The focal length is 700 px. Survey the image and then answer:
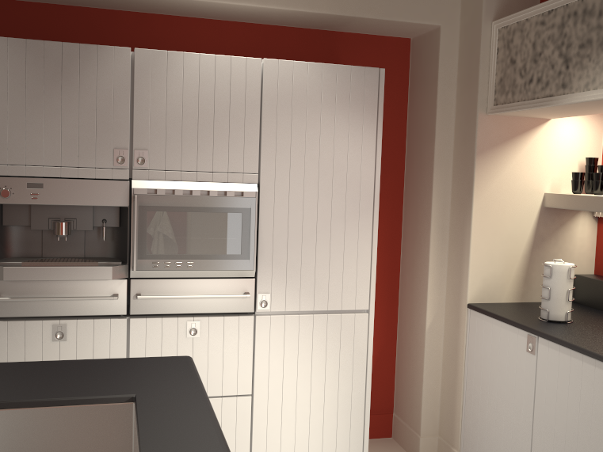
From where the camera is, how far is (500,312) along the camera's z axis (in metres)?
3.69

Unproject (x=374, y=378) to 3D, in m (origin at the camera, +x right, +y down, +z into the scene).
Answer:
(0.48, 1.00, 4.59)

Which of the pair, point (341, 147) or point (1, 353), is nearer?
point (1, 353)

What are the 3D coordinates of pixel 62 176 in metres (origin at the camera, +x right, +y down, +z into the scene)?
(-1.11, -0.23, 3.30)

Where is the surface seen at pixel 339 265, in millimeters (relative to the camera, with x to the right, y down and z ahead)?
(200, 209, 3690)

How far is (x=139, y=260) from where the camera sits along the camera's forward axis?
11.2 ft

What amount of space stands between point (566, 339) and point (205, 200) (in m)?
1.80

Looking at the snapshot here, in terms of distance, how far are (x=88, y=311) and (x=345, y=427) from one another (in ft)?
4.86

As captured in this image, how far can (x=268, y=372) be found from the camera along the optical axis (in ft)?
11.9

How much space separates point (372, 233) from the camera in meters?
3.74

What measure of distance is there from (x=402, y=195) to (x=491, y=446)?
5.41ft

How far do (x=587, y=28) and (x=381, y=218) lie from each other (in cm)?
182

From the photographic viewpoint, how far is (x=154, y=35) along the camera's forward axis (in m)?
4.06

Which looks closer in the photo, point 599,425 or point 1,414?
point 1,414

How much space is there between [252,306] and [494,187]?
4.97 ft

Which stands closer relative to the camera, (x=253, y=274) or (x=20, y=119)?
(x=20, y=119)

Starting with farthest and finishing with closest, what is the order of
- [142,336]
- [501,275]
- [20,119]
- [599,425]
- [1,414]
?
1. [501,275]
2. [142,336]
3. [20,119]
4. [599,425]
5. [1,414]

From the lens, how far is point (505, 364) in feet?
11.6

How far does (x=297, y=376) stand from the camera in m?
3.68

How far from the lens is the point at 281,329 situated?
11.9ft

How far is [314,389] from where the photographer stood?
3.71 meters

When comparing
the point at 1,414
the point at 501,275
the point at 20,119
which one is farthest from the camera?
the point at 501,275

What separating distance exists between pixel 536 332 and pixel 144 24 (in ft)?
8.88
